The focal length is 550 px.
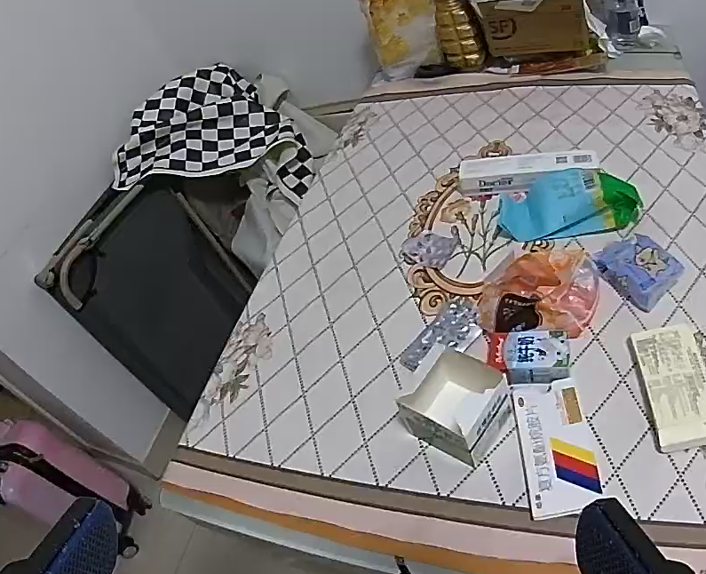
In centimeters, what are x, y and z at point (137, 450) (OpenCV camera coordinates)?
(-64.4, 47.6, 148.7)

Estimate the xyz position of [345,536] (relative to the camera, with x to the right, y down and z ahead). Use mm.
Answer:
(-8, 251, 514)

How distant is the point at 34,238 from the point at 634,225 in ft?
4.14

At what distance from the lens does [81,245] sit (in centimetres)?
118.7

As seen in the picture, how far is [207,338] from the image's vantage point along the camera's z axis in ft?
5.00

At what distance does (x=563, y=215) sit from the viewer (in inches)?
26.72

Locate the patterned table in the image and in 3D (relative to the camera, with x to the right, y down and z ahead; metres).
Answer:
(352,382), at (-0.001, 0.113, 0.643)

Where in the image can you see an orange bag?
(547, 286)

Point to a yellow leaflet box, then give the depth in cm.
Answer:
(678, 384), 47.9 cm

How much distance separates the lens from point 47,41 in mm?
1142

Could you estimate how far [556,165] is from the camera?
0.73 m

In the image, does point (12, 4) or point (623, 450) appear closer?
point (623, 450)

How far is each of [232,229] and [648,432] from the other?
1269 millimetres

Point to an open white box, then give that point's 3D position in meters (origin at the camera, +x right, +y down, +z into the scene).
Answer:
(456, 404), at (0.095, 0.107, 0.491)

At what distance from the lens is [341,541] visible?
511mm

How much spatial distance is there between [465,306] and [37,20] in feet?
4.12

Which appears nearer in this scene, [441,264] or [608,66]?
[441,264]

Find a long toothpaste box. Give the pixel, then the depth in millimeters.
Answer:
(527, 171), 744 millimeters

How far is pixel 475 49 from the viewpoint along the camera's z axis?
101.3 cm

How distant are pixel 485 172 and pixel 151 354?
1017 mm

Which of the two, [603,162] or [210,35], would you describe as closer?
[603,162]

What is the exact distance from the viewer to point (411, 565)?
0.47m
